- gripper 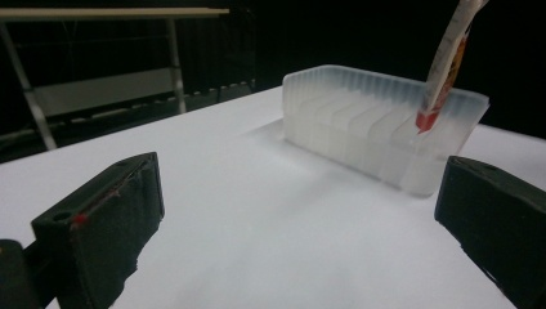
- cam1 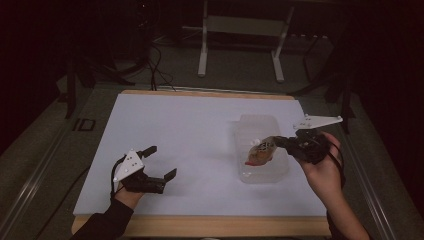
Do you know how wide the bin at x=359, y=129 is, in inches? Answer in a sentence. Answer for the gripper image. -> The breadth of the bin at x=359, y=129 is about 8.5 in.
